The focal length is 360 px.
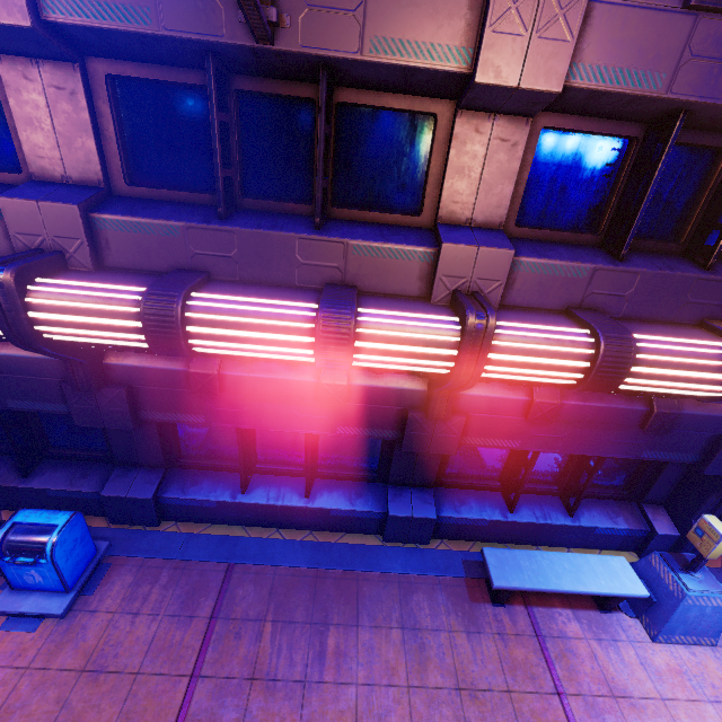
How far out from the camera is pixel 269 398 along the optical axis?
213 inches

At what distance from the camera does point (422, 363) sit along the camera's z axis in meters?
4.20

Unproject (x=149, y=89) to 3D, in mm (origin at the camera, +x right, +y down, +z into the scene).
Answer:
(-2472, -3171, 4219)

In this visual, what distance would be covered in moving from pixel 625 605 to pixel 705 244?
5897mm

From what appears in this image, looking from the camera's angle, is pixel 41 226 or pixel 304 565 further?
pixel 304 565

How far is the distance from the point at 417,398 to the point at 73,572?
582cm

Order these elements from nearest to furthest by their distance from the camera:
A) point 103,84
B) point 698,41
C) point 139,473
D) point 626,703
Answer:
point 698,41, point 103,84, point 626,703, point 139,473

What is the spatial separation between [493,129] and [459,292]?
188 centimetres

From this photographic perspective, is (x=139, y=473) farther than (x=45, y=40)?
Yes

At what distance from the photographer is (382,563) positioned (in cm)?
639

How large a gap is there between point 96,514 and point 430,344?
691 cm

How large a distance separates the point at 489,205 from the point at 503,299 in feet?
3.88

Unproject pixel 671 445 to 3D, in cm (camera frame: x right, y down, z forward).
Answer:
(501, 135, 582)

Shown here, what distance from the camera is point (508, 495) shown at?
23.0 feet

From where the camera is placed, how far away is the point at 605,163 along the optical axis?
4559mm

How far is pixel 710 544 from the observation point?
5.20 meters

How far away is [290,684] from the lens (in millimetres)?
4812

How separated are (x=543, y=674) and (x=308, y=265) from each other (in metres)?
6.60

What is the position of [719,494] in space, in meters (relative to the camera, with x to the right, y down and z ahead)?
(6.01, 2.24, 6.05)

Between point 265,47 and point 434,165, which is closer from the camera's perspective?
point 265,47

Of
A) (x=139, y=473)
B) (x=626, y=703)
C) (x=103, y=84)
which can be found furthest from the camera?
(x=139, y=473)

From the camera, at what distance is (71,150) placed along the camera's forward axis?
4.25m

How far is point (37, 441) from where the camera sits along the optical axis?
651 cm
